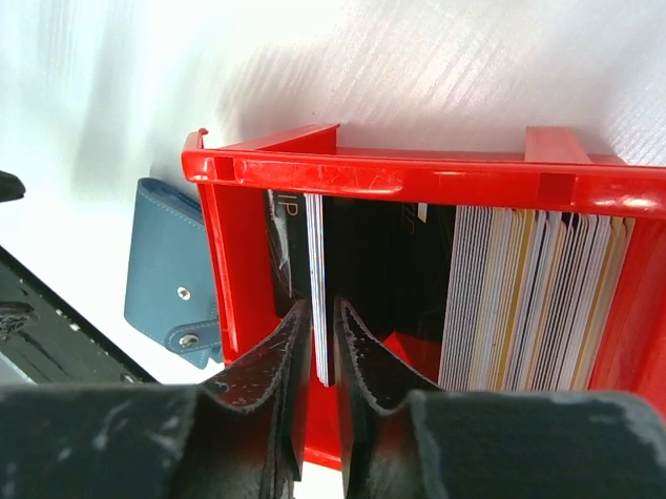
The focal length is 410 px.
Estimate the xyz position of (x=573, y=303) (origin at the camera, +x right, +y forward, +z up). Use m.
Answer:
(0.075, 0.127, -0.017)

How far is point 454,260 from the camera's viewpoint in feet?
0.464

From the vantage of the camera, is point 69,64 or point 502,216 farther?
point 69,64

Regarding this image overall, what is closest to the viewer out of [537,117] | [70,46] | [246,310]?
[537,117]

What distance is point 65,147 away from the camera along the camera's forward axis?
0.264 metres

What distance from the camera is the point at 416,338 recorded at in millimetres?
182

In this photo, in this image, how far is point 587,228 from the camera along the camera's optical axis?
0.383ft

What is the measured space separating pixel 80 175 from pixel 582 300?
0.952ft

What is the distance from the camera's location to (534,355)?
5.45 inches

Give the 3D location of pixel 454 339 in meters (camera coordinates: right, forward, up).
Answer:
(0.045, 0.150, -0.033)

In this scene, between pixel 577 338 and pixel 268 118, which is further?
pixel 268 118

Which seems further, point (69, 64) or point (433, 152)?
point (69, 64)

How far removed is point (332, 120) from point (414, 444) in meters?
0.167

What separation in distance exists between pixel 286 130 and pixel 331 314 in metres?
0.093

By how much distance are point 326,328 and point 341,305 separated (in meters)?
0.026

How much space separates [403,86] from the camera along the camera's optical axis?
16.9cm

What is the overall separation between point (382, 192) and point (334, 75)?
0.308 feet

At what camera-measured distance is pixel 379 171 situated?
106mm

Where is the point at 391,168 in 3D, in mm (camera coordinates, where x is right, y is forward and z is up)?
(15, 105, 20)

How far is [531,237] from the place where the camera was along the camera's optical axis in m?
0.125

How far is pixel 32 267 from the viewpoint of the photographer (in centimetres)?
33.5

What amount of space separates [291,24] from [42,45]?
16.6cm

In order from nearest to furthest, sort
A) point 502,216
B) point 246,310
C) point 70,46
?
point 502,216
point 246,310
point 70,46
